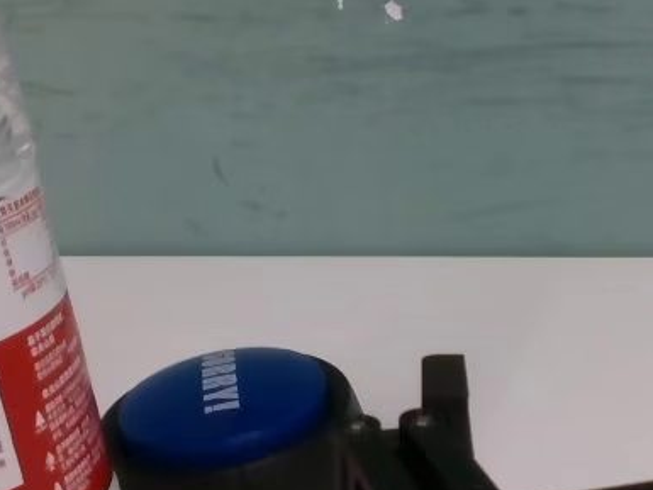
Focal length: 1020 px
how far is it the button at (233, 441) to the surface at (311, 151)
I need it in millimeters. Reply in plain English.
The Euclidean distance from the button at (233, 441) to the surface at (311, 151) measures 253mm.
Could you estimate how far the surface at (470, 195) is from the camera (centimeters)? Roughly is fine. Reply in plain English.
Relative to the camera, the surface at (470, 195) sits at a depth of 50cm.
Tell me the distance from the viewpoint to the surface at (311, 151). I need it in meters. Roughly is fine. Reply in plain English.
Seen from the camera, the surface at (311, 151) lies at a depth of 0.53m.
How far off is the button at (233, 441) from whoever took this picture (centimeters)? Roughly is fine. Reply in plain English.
In camera coordinates, the button at (233, 441) has a depth of 30cm.
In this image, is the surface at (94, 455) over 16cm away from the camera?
Yes.
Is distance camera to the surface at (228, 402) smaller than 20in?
Yes.
